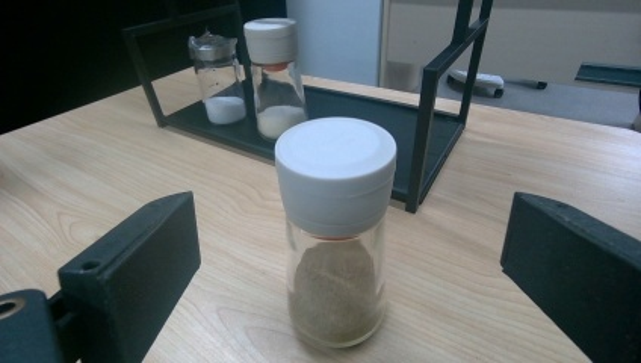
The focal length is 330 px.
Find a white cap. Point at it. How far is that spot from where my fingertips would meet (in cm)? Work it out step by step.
Where the fingertips would meet: pixel (346, 201), depth ≈ 11.2 cm
White cap: pixel (334, 150), depth ≈ 14.5 cm
Ahead = object depth − fingertip depth = 14.5 − 11.2 = 3.3 cm
Right of the fingertips ≈ -0.2 cm
Down from the fingertips ≈ -2.0 cm
Straight-line distance = √(ahead² + right² + down²) = √(3.3² + (-0.2)² + (-2.0)²) = 3.9 cm
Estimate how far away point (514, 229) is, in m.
0.090
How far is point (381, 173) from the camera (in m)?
0.135
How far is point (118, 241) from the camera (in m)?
0.066
